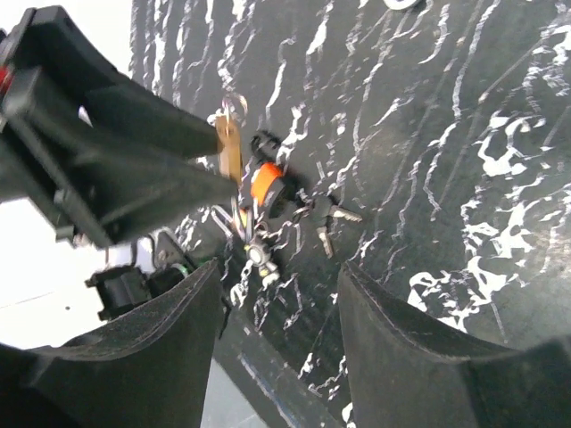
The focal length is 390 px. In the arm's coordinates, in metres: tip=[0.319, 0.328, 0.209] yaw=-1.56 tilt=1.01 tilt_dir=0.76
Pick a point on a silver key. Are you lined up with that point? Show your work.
Silver key: pixel (323, 235)
Where the gripper would land, going straight down: (472, 208)
Offset right in the image ≈ -0.137 m
Offset up in the image ≈ -0.045 m
Image right, in the arm's axes = (cos(yaw), sin(yaw)) = (cos(-1.56), sin(-1.56)) = (0.011, -1.000)
Image up, in the arm's axes = (-sin(yaw), cos(yaw)) = (1.000, 0.011)
Move = offset right * image right + offset up * image up = -0.137 * (0.011, -1.000) + (-0.045) * (1.000, 0.011) = (-0.047, 0.137) m
Goal = tip + move = (0.319, 0.328) + (-0.047, 0.137) = (0.272, 0.465) m
Distance to move = sqrt((-0.047)^2 + 0.137^2) = 0.145 m
Lined up (within 0.02 m)? 0.145 >= 0.02, so no
